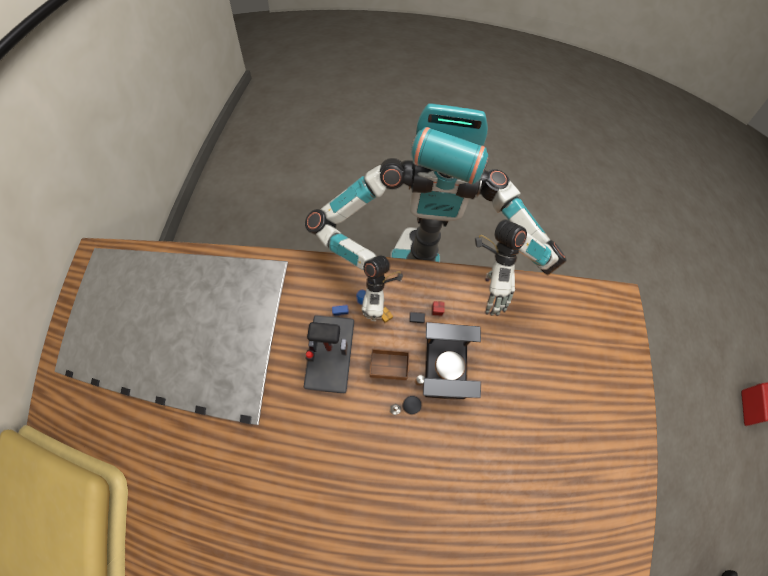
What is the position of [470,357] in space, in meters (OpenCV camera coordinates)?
(0.334, 0.268, 1.358)

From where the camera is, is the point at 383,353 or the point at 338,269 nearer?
the point at 383,353

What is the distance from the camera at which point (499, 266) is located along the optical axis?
1005mm

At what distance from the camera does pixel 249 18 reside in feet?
14.10

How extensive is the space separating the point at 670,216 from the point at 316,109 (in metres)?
3.81

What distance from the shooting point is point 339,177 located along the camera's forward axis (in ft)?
9.38

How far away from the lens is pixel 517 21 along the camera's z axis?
4243mm

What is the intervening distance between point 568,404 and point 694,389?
210.1 centimetres

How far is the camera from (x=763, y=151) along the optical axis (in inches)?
160.29

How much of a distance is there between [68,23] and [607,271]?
4.03 metres

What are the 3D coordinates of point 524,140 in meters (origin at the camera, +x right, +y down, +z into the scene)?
(1.379, -1.447, 3.186)

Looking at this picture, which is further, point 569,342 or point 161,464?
point 569,342

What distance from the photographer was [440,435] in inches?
48.45

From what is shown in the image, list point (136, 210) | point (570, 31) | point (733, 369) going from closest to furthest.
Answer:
point (136, 210) < point (733, 369) < point (570, 31)

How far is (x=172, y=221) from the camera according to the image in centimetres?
251.3

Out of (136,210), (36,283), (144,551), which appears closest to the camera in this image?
(144,551)

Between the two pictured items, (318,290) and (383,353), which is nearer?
(383,353)

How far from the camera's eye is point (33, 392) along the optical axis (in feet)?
3.78

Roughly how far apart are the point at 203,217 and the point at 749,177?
7.52m

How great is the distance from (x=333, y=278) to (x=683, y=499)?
120.81 inches

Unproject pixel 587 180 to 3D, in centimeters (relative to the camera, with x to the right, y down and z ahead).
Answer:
(196.0, -103.6, 302.1)

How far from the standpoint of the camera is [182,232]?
259.4 cm

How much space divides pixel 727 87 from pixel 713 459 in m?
6.78
